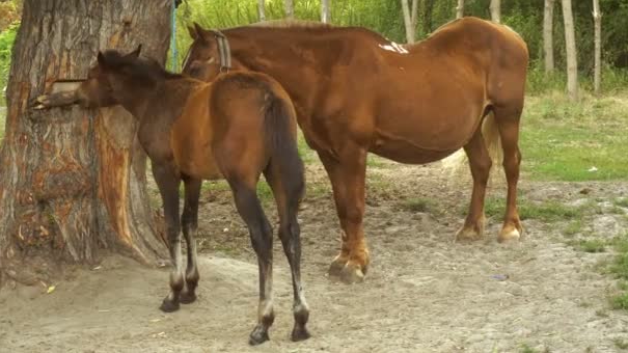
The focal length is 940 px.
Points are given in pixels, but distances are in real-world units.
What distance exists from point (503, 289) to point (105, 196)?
282cm

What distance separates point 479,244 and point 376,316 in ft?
7.46

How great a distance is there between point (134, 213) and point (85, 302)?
2.81ft

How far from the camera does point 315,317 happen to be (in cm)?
596

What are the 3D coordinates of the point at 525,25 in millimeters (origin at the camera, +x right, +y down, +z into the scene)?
(5793, -4132, 25716)

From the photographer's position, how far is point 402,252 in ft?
25.5

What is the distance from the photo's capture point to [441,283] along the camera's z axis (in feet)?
22.2

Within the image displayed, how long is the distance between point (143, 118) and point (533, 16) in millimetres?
21829

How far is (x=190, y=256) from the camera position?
593cm

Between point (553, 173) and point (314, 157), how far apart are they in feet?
10.5

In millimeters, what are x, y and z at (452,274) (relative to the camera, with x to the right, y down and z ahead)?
(1031, 733, 7023)

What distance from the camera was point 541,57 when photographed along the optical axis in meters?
24.3

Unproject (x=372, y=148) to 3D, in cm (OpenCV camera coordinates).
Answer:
(46, -22, 737)

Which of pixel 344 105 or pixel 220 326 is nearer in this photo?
pixel 220 326

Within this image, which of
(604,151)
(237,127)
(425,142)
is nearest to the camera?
(237,127)

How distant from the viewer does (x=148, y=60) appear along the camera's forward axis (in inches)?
229

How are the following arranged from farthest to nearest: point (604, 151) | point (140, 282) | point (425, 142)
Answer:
point (604, 151)
point (425, 142)
point (140, 282)

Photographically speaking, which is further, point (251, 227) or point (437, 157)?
point (437, 157)

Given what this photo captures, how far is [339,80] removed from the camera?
6933 mm

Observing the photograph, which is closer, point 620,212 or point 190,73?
point 190,73

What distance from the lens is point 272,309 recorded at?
531 centimetres

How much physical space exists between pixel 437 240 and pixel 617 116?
987 centimetres

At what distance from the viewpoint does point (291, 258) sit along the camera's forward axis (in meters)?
5.32
